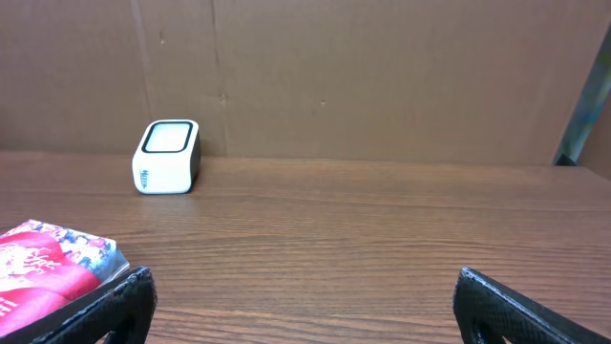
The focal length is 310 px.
Question: Which is closest to the camera between point 495,213 and point 389,267?
Answer: Point 389,267

Question: Depth to point 317,166, please.
Answer: 60.8 centimetres

Question: Camera-wise, point 404,196 or point 425,152, which is closer?
Answer: Point 404,196

Question: I'm checking: point 465,170 further than 89 centimetres from the camera? (yes/no)
Answer: No

Question: how far away is point 353,249 from the camera in this shot
Answer: 38.6 centimetres

Question: How much is the distance from point 404,196 to point 425,152?
Answer: 16.8 centimetres

